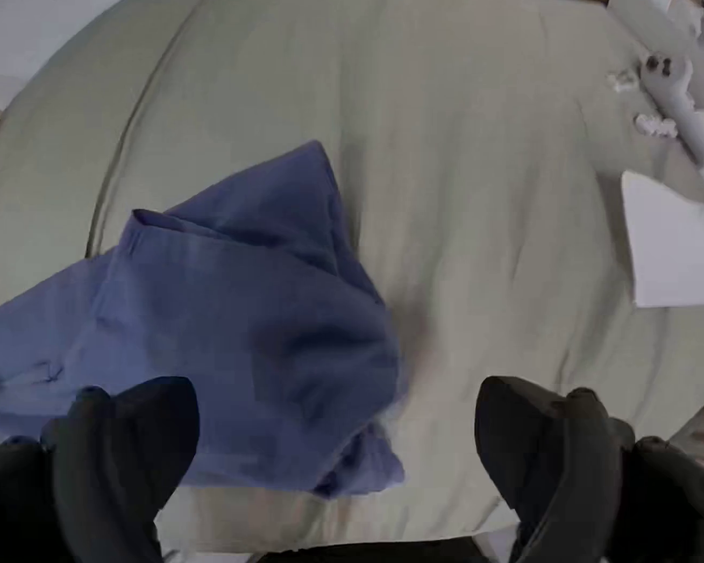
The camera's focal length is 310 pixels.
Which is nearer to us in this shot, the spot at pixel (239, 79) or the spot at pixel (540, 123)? spot at pixel (540, 123)
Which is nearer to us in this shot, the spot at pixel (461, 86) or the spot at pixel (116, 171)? spot at pixel (461, 86)
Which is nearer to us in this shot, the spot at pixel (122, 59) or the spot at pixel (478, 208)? spot at pixel (478, 208)
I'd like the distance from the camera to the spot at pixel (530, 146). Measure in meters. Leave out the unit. 0.169
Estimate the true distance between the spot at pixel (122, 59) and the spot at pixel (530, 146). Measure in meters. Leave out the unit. 0.523
